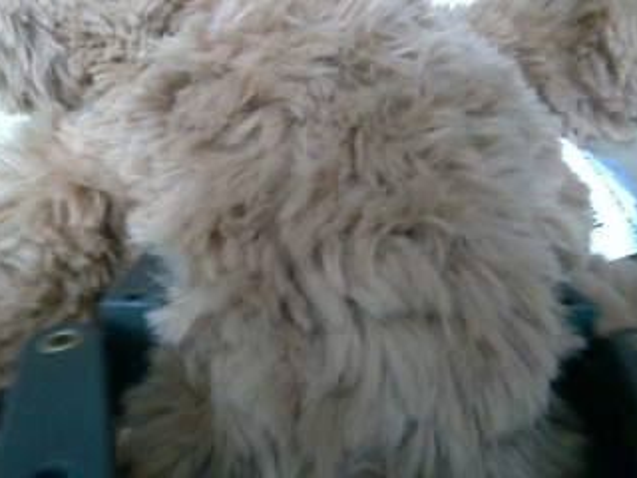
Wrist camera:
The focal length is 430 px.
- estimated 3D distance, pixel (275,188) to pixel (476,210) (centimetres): 3.4
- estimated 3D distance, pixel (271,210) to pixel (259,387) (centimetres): 2.9
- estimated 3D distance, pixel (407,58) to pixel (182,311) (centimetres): 6.3
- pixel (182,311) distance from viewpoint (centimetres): 7.2
